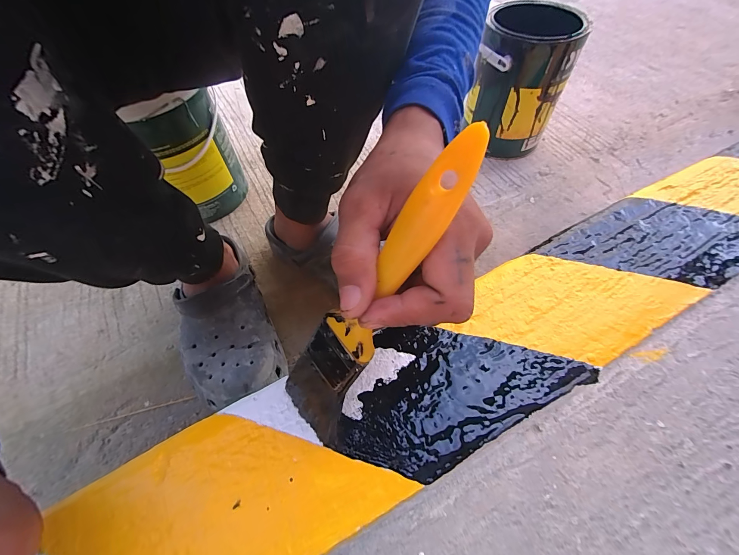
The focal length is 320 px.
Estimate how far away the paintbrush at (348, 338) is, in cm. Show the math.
Opposite edges: (482, 121), (317, 438)
Actual size across the view ≈ 18.6 cm
Size in the image = √((482 − 317)² + (438 − 121)²) = 357 px
Depth = focal length × actual size ÷ size in the image = 320 × 18.6 ÷ 357 = 16.7 cm
